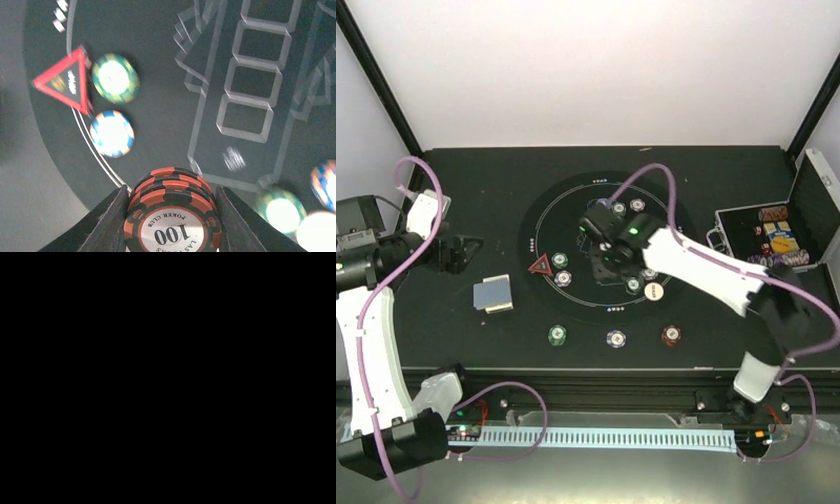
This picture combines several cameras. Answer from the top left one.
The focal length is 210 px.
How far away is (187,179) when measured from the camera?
85mm

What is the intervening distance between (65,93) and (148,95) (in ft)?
0.271

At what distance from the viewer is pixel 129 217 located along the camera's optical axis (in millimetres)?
79

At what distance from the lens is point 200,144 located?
205mm

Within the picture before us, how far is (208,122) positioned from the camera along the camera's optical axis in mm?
202

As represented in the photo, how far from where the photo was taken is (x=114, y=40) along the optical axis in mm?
205

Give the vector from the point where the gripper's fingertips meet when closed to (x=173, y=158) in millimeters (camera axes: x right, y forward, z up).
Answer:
(4, 113, 1)

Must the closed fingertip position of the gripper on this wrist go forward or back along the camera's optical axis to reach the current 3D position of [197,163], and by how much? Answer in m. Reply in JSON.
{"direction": "forward", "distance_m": 0.111}

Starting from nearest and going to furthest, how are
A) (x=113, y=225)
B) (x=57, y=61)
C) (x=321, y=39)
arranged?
1. (x=113, y=225)
2. (x=321, y=39)
3. (x=57, y=61)

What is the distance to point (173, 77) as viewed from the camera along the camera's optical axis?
0.202 meters

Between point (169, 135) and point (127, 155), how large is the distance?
49mm

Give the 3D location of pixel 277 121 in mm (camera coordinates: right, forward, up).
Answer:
(107, 196, 5)

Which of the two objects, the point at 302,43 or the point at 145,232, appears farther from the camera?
the point at 302,43

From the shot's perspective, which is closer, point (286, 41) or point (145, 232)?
point (145, 232)

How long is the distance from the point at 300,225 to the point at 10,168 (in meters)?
0.311

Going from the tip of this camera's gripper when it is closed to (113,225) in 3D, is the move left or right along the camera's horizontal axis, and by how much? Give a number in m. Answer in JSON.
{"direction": "left", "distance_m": 0.021}

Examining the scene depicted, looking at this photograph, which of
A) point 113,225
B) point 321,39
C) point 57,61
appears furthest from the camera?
point 57,61

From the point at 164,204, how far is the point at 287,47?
0.627ft

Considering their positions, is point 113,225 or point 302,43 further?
point 302,43

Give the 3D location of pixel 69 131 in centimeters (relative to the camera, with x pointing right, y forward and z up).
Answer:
(-10.2, 21.7, -0.5)

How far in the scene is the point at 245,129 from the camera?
200 millimetres

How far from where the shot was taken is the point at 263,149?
199 mm

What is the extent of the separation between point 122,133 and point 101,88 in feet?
0.157

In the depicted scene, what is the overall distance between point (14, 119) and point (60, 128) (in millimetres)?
56

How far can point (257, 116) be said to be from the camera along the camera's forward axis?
19.8 cm

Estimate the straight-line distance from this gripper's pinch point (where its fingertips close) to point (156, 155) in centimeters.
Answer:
11.5

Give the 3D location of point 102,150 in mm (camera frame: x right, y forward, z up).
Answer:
(-62, 205, -24)
